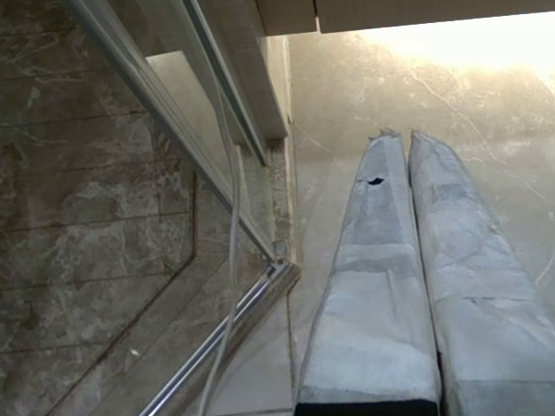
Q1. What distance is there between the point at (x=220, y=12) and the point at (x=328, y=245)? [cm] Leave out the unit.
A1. 36.0

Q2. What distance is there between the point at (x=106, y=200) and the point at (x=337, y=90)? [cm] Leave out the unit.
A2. 36.1

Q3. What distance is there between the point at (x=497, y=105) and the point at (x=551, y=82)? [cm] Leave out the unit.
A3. 9.1

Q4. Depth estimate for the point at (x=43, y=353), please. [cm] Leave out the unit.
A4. 74.5

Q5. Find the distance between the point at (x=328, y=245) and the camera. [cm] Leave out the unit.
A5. 76.8

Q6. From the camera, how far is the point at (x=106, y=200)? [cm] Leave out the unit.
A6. 80.9

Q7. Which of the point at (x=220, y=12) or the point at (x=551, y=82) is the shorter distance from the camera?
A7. point at (x=220, y=12)

